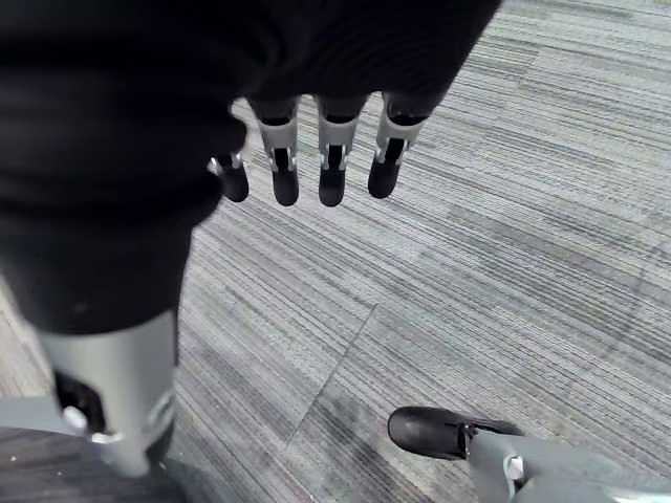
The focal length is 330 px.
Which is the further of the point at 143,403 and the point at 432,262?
the point at 432,262

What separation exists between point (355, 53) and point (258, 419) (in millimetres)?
640

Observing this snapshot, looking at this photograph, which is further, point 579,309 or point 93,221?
point 579,309

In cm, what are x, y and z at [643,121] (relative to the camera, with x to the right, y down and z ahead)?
(58.6, -27.8, 60.5)

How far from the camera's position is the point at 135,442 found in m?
0.085

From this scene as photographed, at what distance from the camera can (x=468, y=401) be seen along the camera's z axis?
52.5cm

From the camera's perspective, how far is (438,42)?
0.072 metres

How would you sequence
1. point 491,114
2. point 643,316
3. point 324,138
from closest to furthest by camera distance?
point 324,138, point 643,316, point 491,114

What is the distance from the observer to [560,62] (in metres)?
0.692

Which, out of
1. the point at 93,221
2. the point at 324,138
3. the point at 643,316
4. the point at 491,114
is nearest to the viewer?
the point at 93,221

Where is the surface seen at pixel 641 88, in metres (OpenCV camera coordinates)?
(0.605, -0.352, 0.627)

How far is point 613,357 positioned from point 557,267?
156mm

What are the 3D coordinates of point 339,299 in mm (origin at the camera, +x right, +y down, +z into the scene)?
(21, 56, 636)

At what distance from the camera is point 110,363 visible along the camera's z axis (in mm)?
74

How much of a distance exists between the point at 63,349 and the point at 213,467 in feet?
2.119

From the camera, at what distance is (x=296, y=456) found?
0.568 metres

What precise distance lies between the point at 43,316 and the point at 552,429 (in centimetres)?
61.2

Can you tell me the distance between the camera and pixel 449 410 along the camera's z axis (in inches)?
20.78

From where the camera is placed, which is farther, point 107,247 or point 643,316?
point 643,316

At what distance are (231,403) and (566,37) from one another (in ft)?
3.411

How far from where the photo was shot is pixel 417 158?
69.9 centimetres

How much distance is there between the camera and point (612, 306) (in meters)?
0.518

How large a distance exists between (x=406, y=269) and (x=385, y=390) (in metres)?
0.221
